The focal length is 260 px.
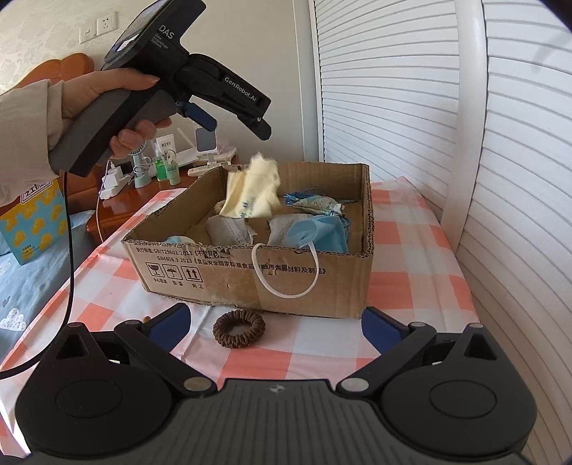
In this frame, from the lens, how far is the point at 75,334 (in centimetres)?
6.8

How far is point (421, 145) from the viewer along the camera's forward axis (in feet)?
1.401

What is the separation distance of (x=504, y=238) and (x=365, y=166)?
0.234 meters

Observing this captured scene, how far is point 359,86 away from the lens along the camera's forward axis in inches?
23.40

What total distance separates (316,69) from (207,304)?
0.941 m

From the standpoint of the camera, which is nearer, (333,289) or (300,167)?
(333,289)

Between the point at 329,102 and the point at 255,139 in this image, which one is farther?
the point at 255,139

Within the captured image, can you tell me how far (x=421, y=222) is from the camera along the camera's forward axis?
1.184ft

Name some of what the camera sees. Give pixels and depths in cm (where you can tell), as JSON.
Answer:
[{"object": "orange-checked cloth", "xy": [411, 250], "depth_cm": 31.0}, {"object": "open cardboard box", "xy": [221, 283], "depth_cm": 24.8}, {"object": "pale yellow cloth", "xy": [254, 190]}, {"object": "blue face mask", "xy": [318, 233]}, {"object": "brown hair scrunchie", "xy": [239, 329], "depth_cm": 24.4}, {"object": "grey cloth", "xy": [228, 229], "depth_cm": 33.2}]

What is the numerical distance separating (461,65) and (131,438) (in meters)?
0.431

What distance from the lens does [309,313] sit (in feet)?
0.797

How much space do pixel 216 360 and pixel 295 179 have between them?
311 mm

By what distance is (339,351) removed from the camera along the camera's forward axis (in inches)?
8.45

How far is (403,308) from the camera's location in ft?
0.783

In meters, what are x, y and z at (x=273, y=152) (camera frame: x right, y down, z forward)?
(-0.013, -0.383, 1.056)

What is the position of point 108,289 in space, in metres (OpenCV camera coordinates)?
(-0.234, 0.061, 0.315)

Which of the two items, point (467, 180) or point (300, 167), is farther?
point (300, 167)

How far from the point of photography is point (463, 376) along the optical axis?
0.049m
